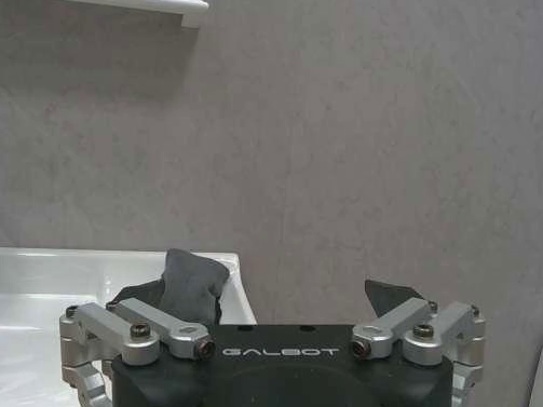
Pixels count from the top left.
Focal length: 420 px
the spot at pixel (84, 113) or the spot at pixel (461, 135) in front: the spot at pixel (84, 113)
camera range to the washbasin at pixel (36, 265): 59.5 cm
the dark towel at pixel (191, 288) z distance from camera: 55.3 cm
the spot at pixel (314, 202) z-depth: 69.4 cm
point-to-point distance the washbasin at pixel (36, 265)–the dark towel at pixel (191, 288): 24.4 cm
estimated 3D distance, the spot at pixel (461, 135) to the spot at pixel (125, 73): 54.7 cm
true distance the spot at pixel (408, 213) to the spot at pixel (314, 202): 16.8 cm
